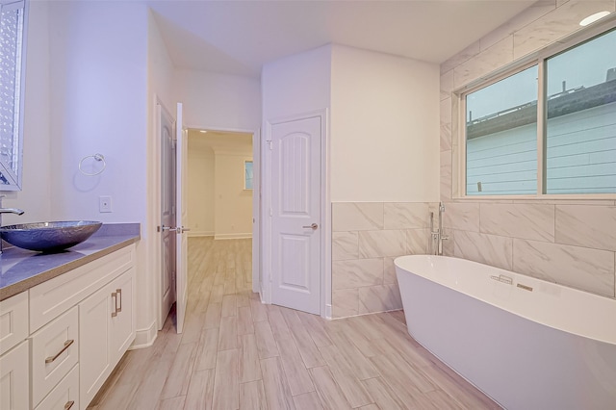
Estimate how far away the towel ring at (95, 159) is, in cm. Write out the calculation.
Edges: (78, 164), (106, 164)
Real size ~ 22.0 cm
Apparent size = 106 - 78 = 28 px
Focal length ~ 250 px
Distance from the camera = focal length * real size / apparent size = 250 * 22.0 / 28 = 196.4 cm
